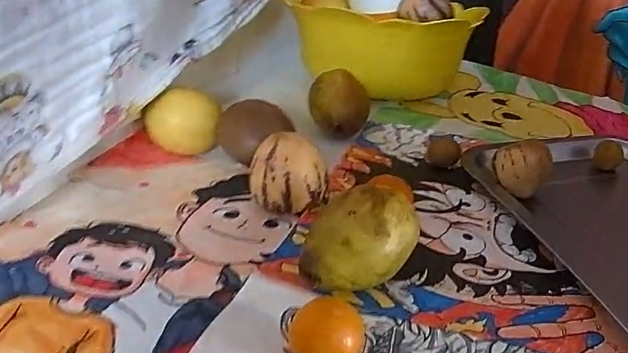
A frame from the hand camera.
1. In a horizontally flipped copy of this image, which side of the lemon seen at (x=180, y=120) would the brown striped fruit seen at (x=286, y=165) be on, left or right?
left
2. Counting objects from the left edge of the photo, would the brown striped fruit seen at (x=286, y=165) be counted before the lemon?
no
